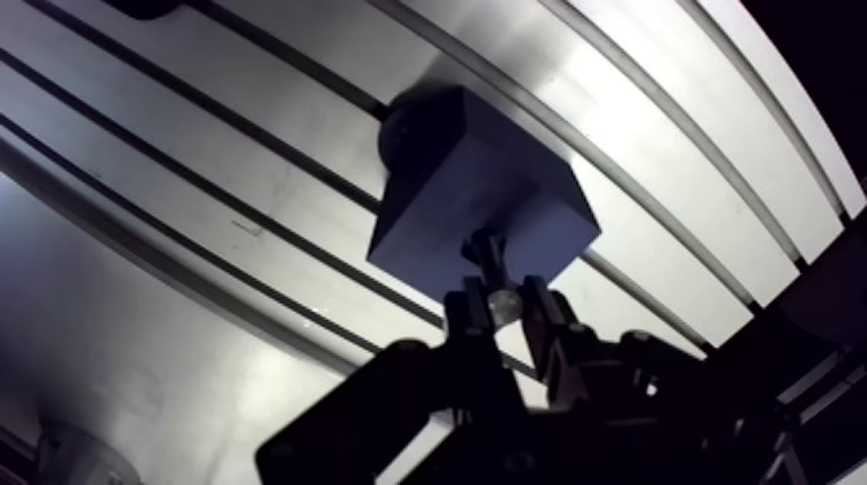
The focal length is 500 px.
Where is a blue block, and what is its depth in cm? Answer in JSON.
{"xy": [476, 179], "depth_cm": 19.3}
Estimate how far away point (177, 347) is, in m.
0.35
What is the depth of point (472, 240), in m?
0.20
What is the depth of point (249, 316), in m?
0.34
